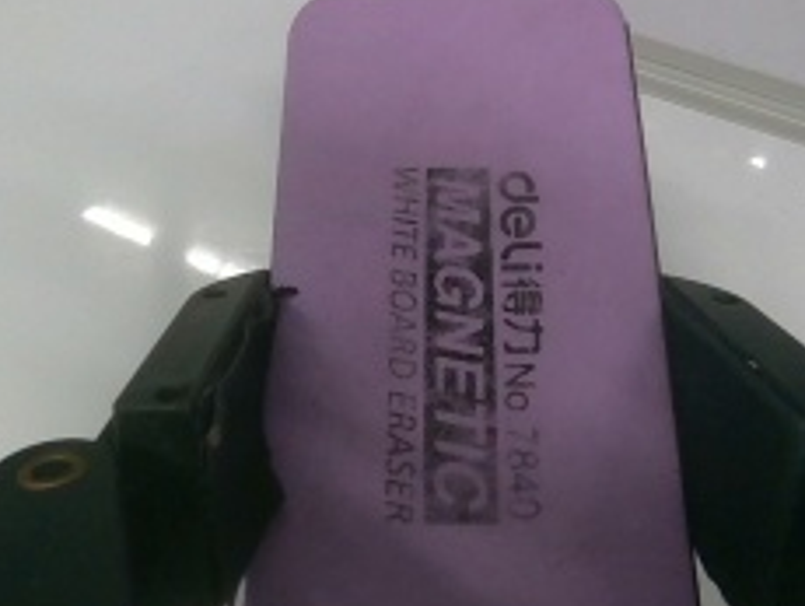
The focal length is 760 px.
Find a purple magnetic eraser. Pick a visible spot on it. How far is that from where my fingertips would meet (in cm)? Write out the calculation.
Where the fingertips would meet: at (444, 338), depth ≈ 11.2 cm
Purple magnetic eraser: at (470, 583), depth ≈ 7.7 cm
Ahead = object depth − fingertip depth = 7.7 − 11.2 = -3.5 cm
Right of the fingertips ≈ 0.0 cm
Down from the fingertips ≈ 2.3 cm
Distance = √(ahead² + right² + down²) = √((-3.5)² + 0.0² + 2.3²) = 4.2 cm
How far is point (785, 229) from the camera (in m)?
0.18
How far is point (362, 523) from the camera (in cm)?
8.1
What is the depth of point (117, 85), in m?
0.20
